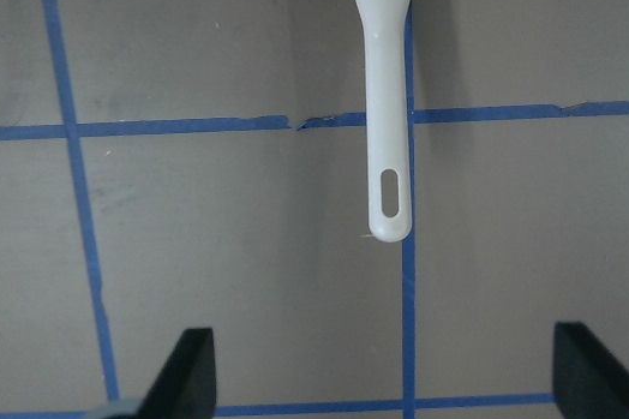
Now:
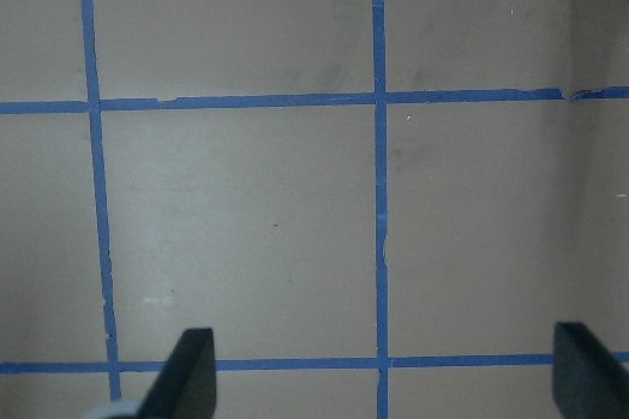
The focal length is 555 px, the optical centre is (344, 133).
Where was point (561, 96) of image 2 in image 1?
[287, 125]
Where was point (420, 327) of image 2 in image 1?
[153, 378]
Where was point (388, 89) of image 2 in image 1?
[79, 120]
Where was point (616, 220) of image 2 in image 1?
[363, 262]
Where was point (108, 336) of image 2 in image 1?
out of view
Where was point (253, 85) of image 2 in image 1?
out of view
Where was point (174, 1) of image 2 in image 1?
out of view
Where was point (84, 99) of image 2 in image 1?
out of view
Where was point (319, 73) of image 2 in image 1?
out of view
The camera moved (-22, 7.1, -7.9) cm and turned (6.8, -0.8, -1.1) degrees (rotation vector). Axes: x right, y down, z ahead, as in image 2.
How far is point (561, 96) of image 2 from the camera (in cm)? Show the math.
In image 1: (287, 125)
Lens distortion: small
Without the rotation = (287, 125) rotated by (-6.8, 0.8, 1.1) degrees = (294, 190)
Disparity in x = 294 − 561 = -267 px
Pixels from centre = 294 − 344 = -50 px
Depth = (focal length × move right − pixels from centre × move ahead) / disparity = (555 × (-22) − (-50) × (-7.9)) / (-267) = (-12210 − 395) / (-267) = -12605 / (-267) = 47.2 cm
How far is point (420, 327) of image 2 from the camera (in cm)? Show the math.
In image 1: (153, 378)
Lens distortion: small
Without the rotation = (153, 378) rotated by (-6.8, 0.8, 1.1) degrees = (144, 456)
Disparity in x = 144 − 420 = -276 px
Pixels from centre = 144 − 344 = -200 px
Depth = (focal length × move right − pixels from centre × move ahead) / disparity = (555 × (-22) − (-200) × (-7.9)) / (-276) = (-12210 − 1580) / (-276) = -13790 / (-276) = 50.0 cm
